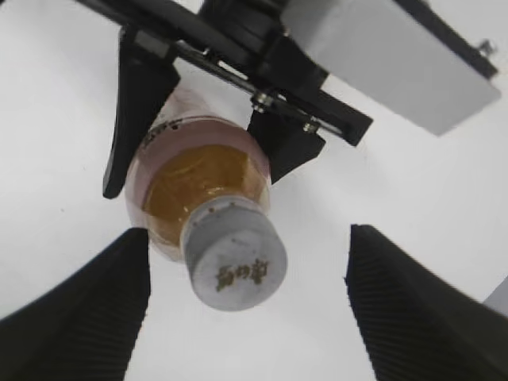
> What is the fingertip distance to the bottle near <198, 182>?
31 mm.
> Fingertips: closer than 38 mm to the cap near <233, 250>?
Yes.
